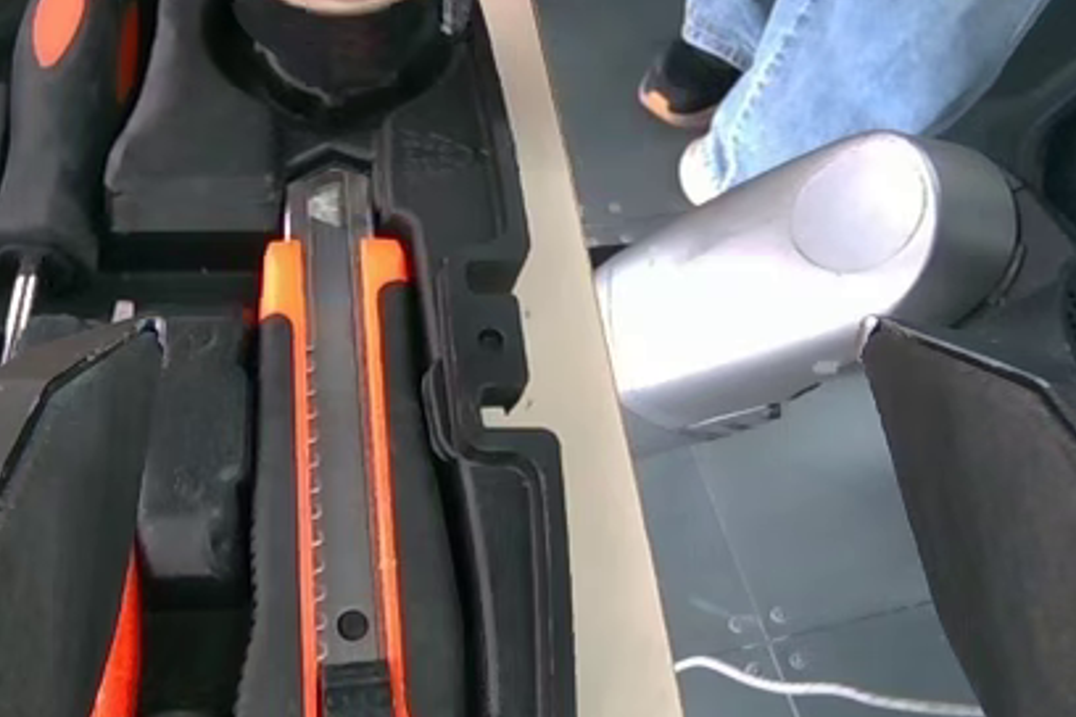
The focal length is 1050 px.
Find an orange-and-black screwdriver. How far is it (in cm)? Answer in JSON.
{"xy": [354, 691], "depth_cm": 16.5}
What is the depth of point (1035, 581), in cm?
7.6
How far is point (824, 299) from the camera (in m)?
0.394
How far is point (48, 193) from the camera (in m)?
0.206
